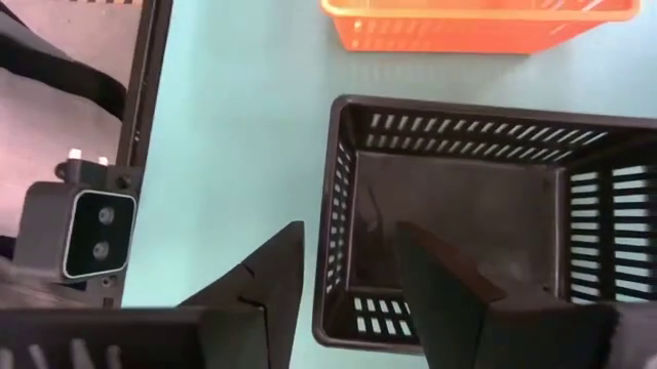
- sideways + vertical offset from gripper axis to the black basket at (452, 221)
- right: 0.063 m / down: 0.035 m
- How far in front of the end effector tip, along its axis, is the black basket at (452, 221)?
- 0.080 m
